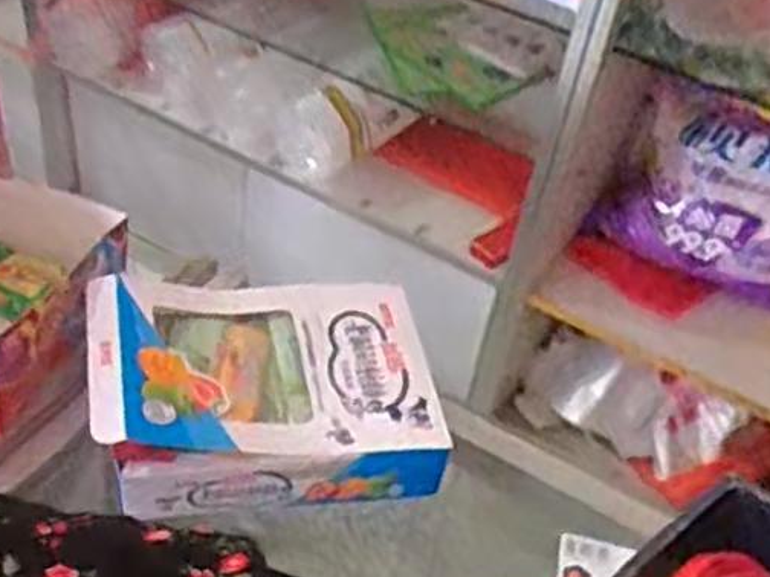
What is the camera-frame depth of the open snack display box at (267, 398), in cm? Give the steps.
Edges: (89, 395), (439, 395)
True size across the view ≈ 23.6 cm
Size in the image = 439 - 89 = 350 px
Focal length ≈ 1040 px
Depth = focal length × true size / size in the image = 1040 × 23.6 / 350 = 70.1 cm
